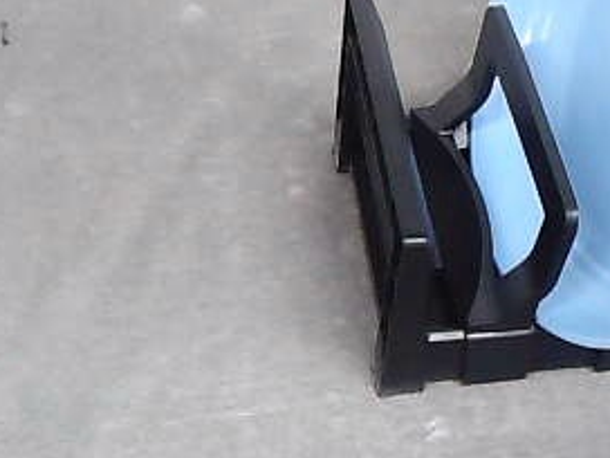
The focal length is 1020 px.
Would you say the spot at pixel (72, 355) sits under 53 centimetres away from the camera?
yes

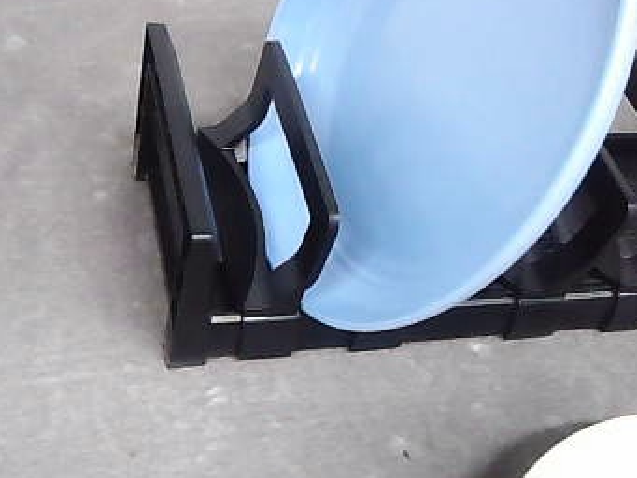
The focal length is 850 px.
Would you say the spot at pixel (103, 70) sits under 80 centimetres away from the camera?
yes

